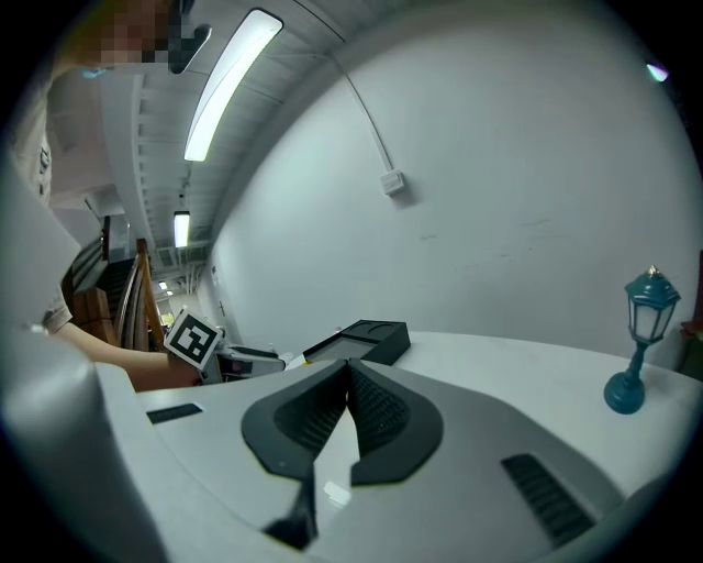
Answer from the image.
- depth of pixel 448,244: 23.4 inches
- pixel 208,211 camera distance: 88.1 inches
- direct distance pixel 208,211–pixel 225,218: 30.3 inches
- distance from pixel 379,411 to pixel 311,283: 42.1 inches
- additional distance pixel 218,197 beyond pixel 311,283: 36.4 inches
